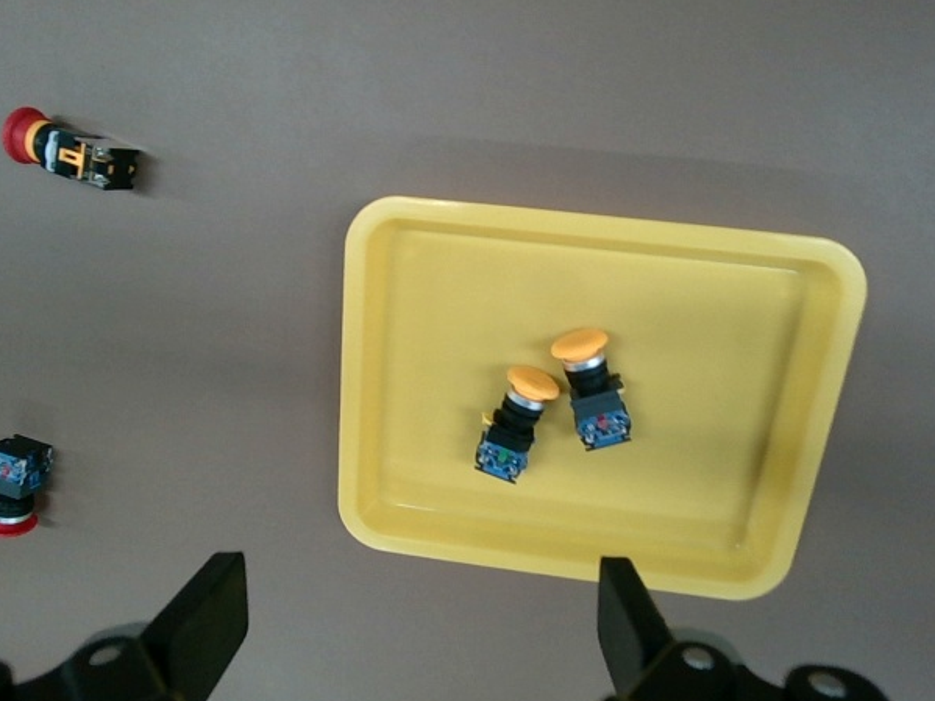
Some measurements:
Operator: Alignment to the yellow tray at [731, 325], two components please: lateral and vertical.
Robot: Right: 19.4 centimeters / up: 4.9 centimeters
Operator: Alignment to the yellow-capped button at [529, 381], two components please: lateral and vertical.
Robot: Right: 5.4 centimeters / up: 1.1 centimeters
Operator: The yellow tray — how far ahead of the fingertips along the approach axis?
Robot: Roughly 25.6 centimeters
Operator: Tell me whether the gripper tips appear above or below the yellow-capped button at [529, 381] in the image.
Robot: Below
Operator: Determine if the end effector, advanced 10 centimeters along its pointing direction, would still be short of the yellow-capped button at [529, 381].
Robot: Yes
